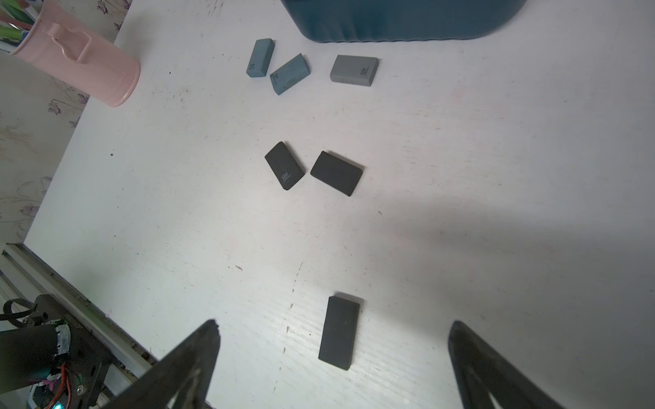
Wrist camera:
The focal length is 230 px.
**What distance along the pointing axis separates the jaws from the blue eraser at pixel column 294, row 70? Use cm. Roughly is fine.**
23

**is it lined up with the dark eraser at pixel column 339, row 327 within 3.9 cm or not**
no

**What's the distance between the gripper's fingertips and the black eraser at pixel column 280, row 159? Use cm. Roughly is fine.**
18

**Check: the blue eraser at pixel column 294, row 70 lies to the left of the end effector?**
yes

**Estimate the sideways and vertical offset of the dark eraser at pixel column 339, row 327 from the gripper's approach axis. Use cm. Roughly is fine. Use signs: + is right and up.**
(1, -7)

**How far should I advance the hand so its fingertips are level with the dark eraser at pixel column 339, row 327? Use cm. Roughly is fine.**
6

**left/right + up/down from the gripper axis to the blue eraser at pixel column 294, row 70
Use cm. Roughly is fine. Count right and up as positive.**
(-4, 10)

